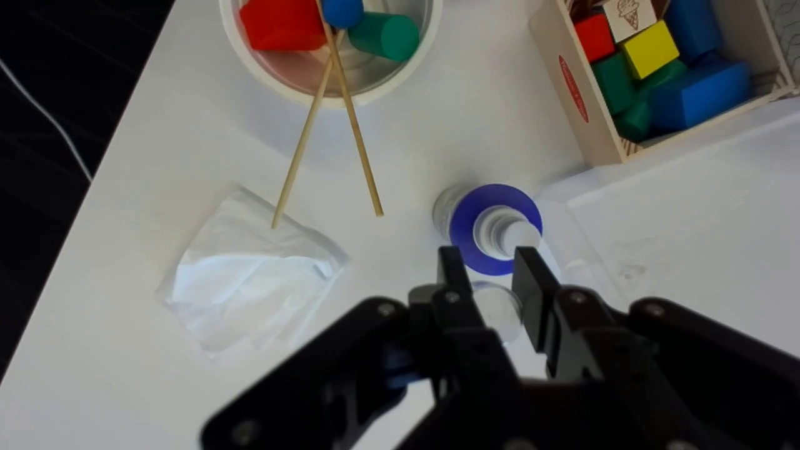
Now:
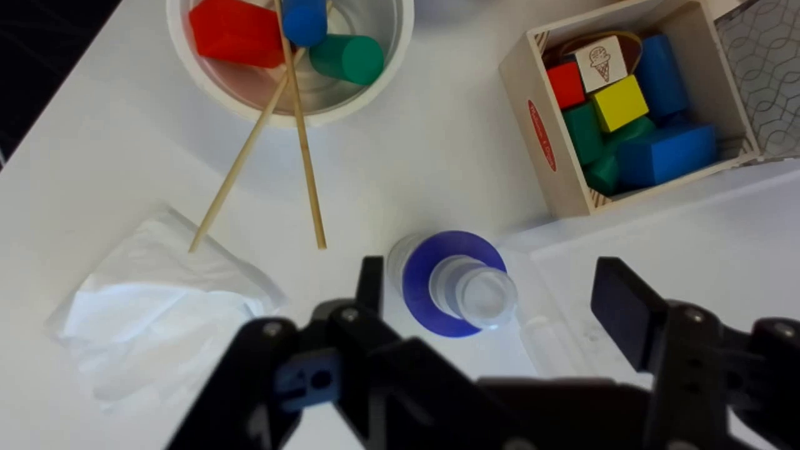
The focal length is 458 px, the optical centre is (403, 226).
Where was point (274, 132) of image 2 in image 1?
[326, 112]
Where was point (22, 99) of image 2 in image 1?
[78, 86]
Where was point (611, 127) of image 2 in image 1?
[642, 75]
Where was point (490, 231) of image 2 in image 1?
[528, 183]
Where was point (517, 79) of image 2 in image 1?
[547, 35]
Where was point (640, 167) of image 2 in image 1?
[672, 112]
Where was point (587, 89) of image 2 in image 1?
[617, 39]
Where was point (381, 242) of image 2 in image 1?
[426, 199]
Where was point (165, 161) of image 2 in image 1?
[232, 146]
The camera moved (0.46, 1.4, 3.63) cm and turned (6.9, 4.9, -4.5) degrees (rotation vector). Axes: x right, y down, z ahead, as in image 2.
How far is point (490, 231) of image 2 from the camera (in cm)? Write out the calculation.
Same point in image 1: (528, 183)
Lens distortion: small
Corrected for the turn = (528, 183) rotated by (-6.9, -4.9, 4.5) degrees = (487, 247)
Shift in y = 247 - 231 = 16 px
Pixels from centre = 247 - 226 = 21 px
Depth = (focal length · move down - pixels from centre · move ahead) / shift = (458 · 1.4 - 21 · 3.63) / 16 = (641.2 - 76.23) / 16 = 564.97 / 16 = 35.3 cm
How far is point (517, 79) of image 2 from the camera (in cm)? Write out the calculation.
Same point in image 1: (547, 35)
Lens distortion: small
Corrected for the turn = (547, 35) rotated by (-6.9, -4.9, 4.5) degrees = (512, 110)
Shift in y = 110 - 79 = 31 px
Pixels from centre = 110 - 226 = -116 px
Depth = (focal length · move down - pixels from centre · move ahead) / shift = (458 · 1.4 - (-116) · 3.63) / 31 = (641.2 - (-421.08)) / 31 = 1062.28 / 31 = 34.3 cm
